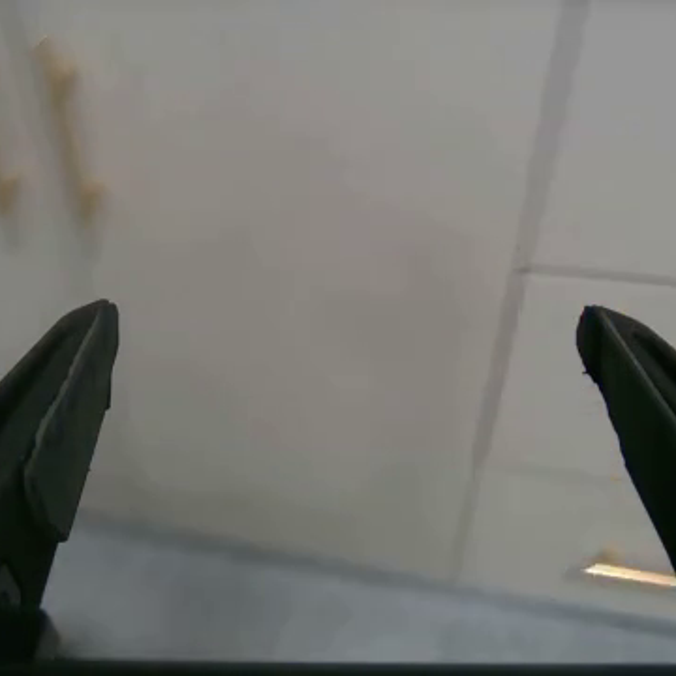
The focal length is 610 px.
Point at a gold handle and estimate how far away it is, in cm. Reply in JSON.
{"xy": [61, 72], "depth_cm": 42.1}
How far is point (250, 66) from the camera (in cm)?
39.4
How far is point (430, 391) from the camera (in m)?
0.523
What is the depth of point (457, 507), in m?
0.601
